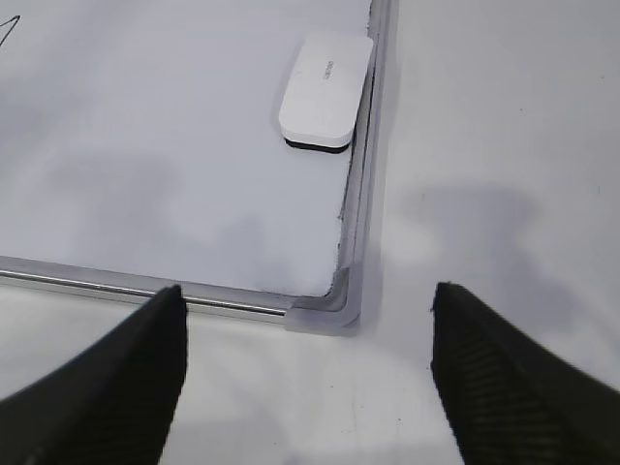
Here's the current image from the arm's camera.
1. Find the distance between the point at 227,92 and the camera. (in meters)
0.437 meters
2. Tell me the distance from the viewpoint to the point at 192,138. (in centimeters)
40.4 centimeters
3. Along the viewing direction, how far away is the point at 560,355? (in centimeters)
30.3 centimeters
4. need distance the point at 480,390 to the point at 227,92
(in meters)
0.391 meters
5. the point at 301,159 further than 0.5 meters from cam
No
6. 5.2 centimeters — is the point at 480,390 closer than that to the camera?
No
